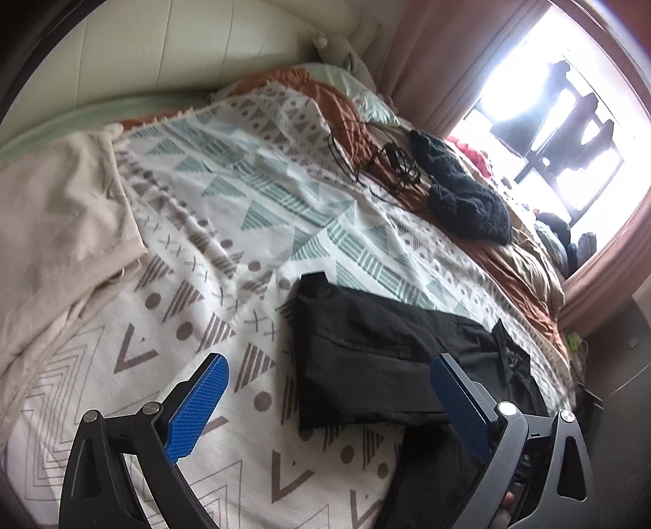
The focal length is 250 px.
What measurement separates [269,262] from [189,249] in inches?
3.65

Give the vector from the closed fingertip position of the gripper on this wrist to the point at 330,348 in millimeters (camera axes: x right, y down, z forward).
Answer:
(4, 26, 97)

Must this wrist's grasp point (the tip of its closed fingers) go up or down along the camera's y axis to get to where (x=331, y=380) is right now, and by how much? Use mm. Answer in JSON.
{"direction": "down", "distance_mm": 47}

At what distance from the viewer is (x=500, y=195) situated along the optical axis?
118.3 centimetres

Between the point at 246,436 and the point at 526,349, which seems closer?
the point at 246,436

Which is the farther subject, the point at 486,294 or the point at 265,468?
the point at 486,294

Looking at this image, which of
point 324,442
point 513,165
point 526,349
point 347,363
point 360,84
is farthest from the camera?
point 513,165

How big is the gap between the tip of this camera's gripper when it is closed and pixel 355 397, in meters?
0.09

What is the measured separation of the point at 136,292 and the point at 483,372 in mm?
483

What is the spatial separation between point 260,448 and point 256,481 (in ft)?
0.09

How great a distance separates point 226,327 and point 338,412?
0.12 m

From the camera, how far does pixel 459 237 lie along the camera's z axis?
66.0 centimetres

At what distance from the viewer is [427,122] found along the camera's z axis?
107.8 centimetres

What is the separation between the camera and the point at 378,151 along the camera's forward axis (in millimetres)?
664

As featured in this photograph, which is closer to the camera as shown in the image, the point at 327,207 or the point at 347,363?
the point at 347,363

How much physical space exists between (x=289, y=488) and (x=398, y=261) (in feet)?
1.23

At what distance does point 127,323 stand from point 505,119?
2042mm

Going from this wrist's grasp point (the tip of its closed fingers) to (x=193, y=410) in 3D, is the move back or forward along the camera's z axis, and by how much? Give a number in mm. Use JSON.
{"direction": "back", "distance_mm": 56}

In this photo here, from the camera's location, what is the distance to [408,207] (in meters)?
0.63

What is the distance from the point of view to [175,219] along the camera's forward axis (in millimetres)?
249

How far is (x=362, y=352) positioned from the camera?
0.24 meters

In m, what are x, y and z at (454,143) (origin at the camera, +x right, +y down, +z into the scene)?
(0.829, -0.913, 1.289)

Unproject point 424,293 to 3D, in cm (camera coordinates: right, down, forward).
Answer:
(16.8, 1.7, 40.8)

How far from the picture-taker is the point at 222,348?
188mm

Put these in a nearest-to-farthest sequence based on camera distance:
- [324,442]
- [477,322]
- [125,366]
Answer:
1. [125,366]
2. [324,442]
3. [477,322]

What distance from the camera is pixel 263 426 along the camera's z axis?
0.17 metres

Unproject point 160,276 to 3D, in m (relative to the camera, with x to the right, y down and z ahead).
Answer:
(-0.155, -0.007, 0.197)
